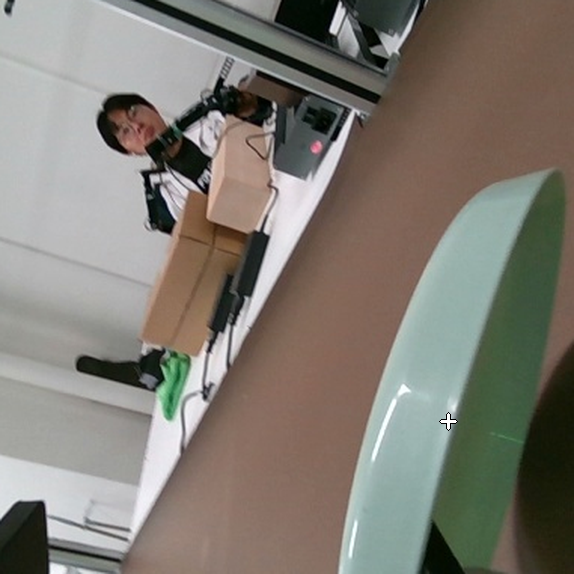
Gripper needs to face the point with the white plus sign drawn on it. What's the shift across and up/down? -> 0.056m to the right, 0.033m up
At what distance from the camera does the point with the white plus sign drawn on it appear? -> 0.140m
